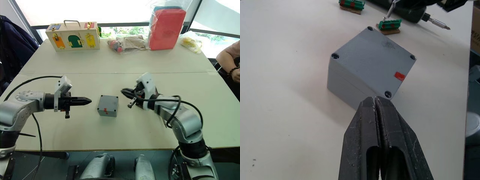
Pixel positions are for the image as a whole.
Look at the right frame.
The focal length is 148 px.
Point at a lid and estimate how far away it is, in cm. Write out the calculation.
Location: (373, 53)
Edges: (345, 44), (401, 83)
Span in the image = sqrt((401 - 345)**2 + (83 - 44)**2) = 68 px
True span ~ 7.0 cm
Distance = focal length * true span / span in the image = 148 * 7.0 / 68 = 15.2 cm
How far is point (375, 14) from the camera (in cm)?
29.6
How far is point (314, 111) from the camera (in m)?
0.162
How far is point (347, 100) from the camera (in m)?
0.173
